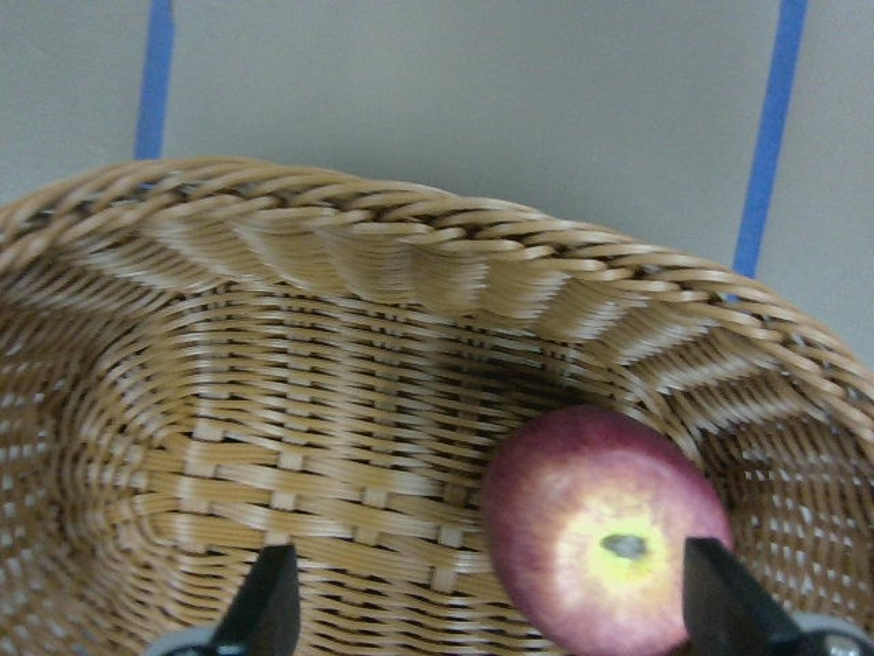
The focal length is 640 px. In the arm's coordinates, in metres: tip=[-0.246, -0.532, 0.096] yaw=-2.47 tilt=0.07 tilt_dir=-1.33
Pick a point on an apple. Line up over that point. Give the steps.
Apple: at (593, 502)
Going straight down, the gripper lands at: (466, 473)
Offset right in the image ~ 0.033 m
Offset up in the image ~ 0.006 m (as if seen from straight overhead; perspective puts the point's pixel below the landing spot)
Image right, in the arm's axes = (cos(yaw), sin(yaw)) = (cos(-2.47), sin(-2.47)) = (-0.783, -0.622)
Image up, in the arm's axes = (-sin(yaw), cos(yaw)) = (0.622, -0.783)
Move = offset right * image right + offset up * image up = 0.033 * (-0.783, -0.622) + 0.006 * (0.622, -0.783) = (-0.022, -0.025) m
New position = tip + move = (-0.246, -0.532) + (-0.022, -0.025) = (-0.268, -0.557) m
Length of the move = sqrt((-0.022)**2 + (-0.025)**2) = 0.033 m
Lined up before the move (within 0.02 m)? 0.033 >= 0.02, so no
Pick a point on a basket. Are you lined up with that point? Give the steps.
Basket: at (260, 354)
Going straight down, the gripper lands at: (466, 473)
Offset right in the image ~ -0.074 m
Offset up in the image ~ 0.046 m
Image right, in the arm's axes = (cos(yaw), sin(yaw)) = (cos(-2.47), sin(-2.47)) = (-0.783, -0.622)
Image up, in the arm's axes = (-sin(yaw), cos(yaw)) = (0.622, -0.783)
Move = offset right * image right + offset up * image up = -0.074 * (-0.783, -0.622) + 0.046 * (0.622, -0.783) = (0.087, 0.010) m
New position = tip + move = (-0.246, -0.532) + (0.087, 0.010) = (-0.159, -0.522) m
Length of the move = sqrt(0.087**2 + 0.010**2) = 0.088 m
Lined up (within 0.02 m)? 0.088 >= 0.02, so no
